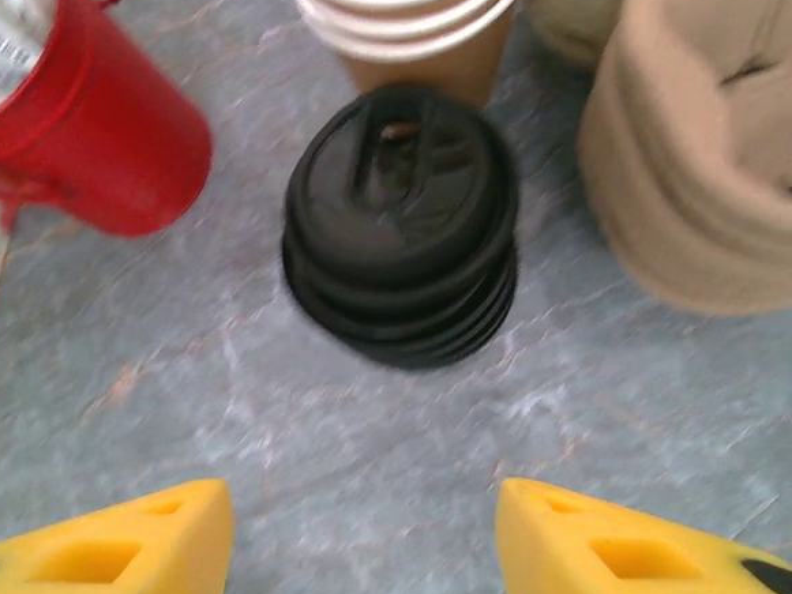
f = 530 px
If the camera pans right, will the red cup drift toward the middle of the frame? no
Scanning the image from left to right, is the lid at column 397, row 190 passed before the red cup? no
